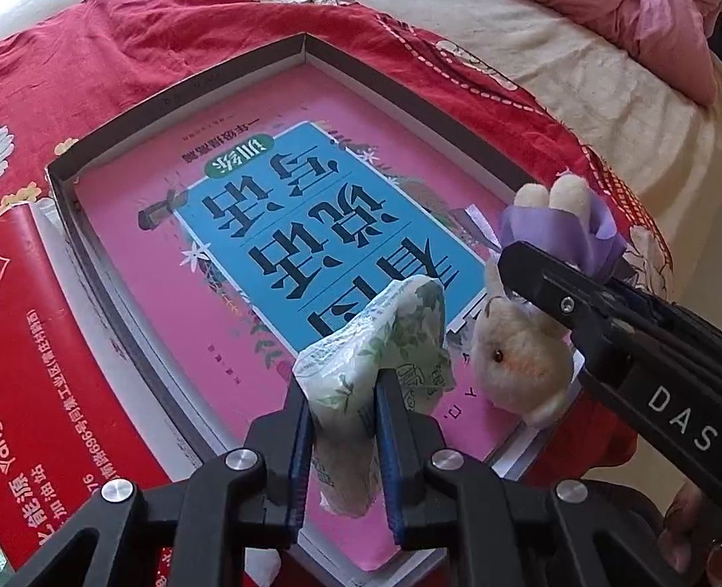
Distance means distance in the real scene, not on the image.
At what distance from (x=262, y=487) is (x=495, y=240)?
0.205m

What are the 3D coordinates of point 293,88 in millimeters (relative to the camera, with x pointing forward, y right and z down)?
(280, -50, -156)

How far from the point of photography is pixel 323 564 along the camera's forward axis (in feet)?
0.450

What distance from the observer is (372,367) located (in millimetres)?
112

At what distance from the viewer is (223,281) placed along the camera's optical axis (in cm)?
20.6

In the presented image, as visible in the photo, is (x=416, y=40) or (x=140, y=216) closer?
(x=140, y=216)

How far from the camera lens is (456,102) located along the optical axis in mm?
292

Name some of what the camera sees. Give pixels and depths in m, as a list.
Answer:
- red floral blanket (58, 72): 0.292 m
- rabbit (517, 363): 0.150 m
- shallow box tray (192, 91): 0.248 m
- red tissue box (19, 357): 0.099 m

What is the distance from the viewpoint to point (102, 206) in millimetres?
215

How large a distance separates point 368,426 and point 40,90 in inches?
17.28

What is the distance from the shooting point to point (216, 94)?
263 millimetres

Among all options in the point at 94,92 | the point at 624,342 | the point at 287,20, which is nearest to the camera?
the point at 624,342

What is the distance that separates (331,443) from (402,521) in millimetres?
40

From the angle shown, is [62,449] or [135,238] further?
[135,238]

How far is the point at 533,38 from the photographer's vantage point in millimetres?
380

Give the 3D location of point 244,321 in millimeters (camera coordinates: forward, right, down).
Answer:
(198, -58, 14)

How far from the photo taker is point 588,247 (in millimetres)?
135

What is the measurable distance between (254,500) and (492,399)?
11.9 centimetres
